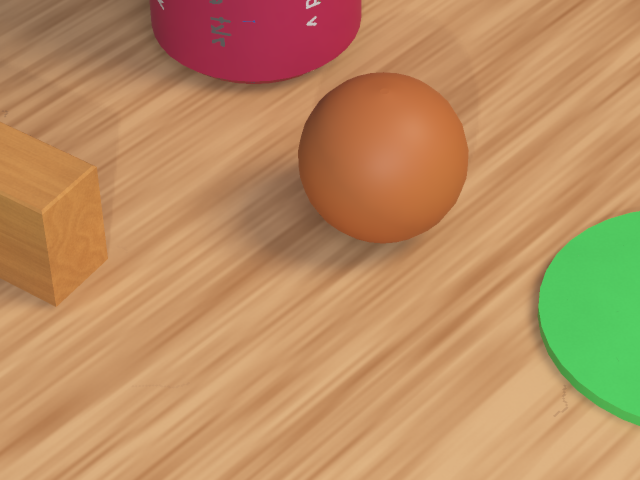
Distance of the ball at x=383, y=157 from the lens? 56.4 cm.
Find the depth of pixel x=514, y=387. 55.6 cm.
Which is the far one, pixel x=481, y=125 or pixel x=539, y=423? Pixel x=481, y=125.
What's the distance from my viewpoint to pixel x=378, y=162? 56.4 cm.
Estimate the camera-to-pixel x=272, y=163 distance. 63.1 cm.
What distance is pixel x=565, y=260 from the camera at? 59.0 cm.
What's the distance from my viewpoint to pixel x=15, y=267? 58.1 cm.
